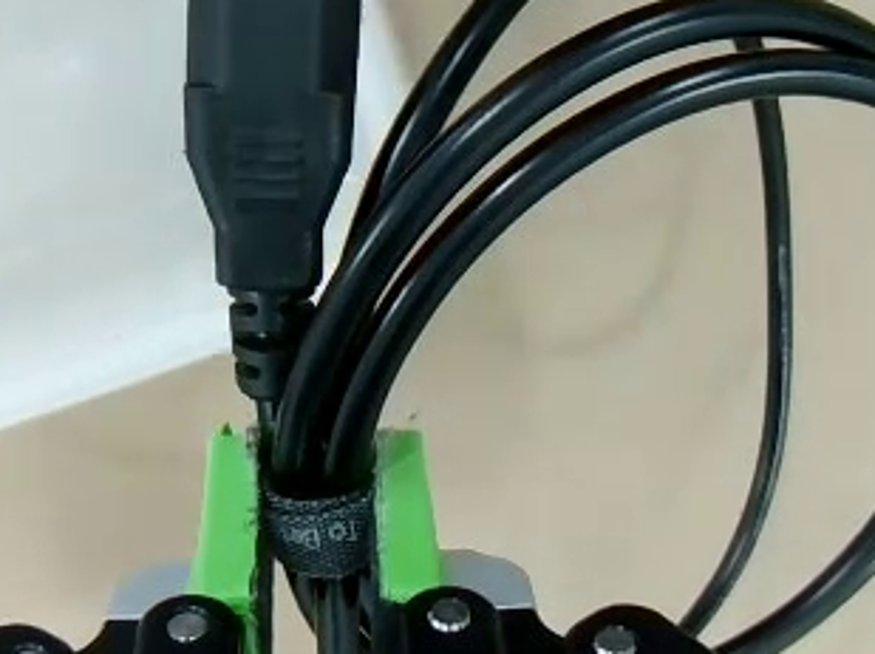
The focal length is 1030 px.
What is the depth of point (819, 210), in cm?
34.0
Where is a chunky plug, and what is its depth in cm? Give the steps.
Pixel: (267, 120)
Opposite edges: (196, 180), (338, 185)
Span in pixels = √((338 - 196)² + (185 - 180)²) = 142 px
True span ≈ 1.8 cm
Depth = focal length × true span / span in pixels = 1030 × 1.8 / 142 = 13.1 cm
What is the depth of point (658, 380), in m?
0.354
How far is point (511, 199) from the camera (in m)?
0.128
